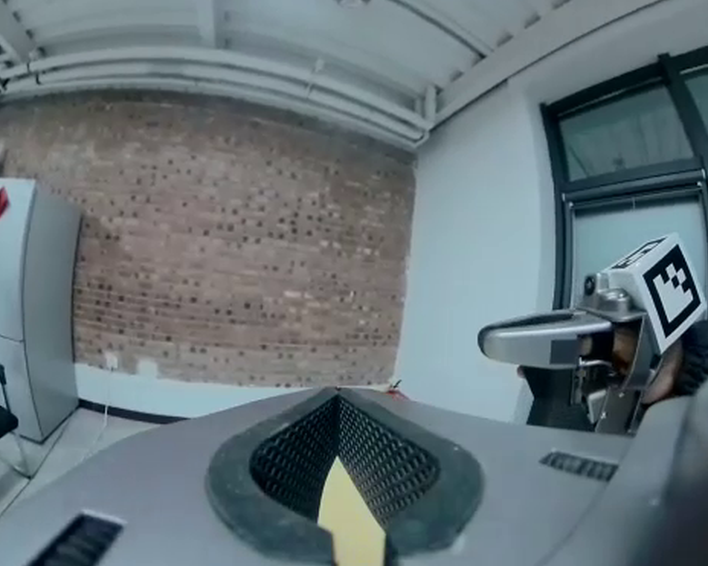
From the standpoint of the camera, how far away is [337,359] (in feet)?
5.888

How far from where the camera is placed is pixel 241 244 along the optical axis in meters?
1.448

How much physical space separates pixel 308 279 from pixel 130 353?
55.48 inches

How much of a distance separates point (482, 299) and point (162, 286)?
2059 mm

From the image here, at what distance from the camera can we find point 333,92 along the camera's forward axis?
1.317 metres

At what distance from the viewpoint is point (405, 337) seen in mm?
1976

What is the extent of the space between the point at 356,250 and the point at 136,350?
179.3cm

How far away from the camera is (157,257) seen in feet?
3.969

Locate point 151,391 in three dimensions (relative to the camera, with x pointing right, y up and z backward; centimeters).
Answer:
(-142.4, -79.7, -120.6)

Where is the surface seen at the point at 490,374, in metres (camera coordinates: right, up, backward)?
(0.794, -0.529, -1.199)

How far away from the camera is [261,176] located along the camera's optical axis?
1.468 metres

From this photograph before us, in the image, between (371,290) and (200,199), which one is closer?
(200,199)

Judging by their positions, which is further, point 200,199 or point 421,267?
point 421,267

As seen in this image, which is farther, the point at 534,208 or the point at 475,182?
the point at 475,182

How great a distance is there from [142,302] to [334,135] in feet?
6.308

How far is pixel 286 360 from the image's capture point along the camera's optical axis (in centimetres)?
161.9

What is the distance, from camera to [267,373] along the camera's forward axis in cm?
156.5

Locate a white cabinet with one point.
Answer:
(19, 301)
